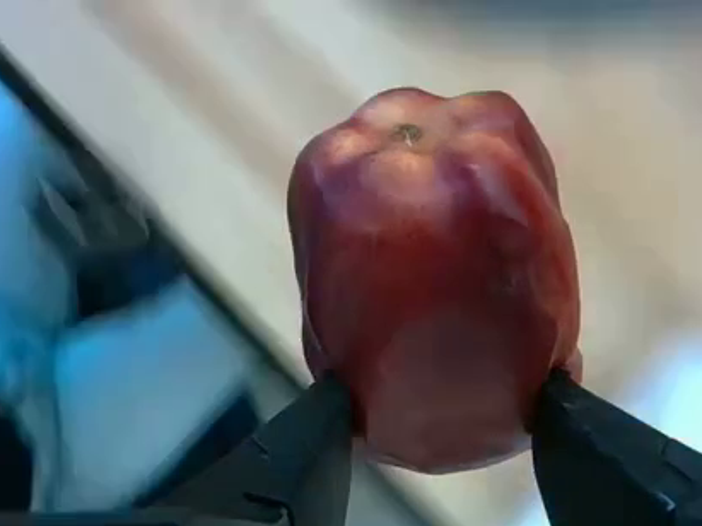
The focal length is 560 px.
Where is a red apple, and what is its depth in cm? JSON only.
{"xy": [432, 238], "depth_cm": 8.8}
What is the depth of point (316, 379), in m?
0.10
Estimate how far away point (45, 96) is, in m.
0.35
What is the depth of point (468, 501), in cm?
32.6
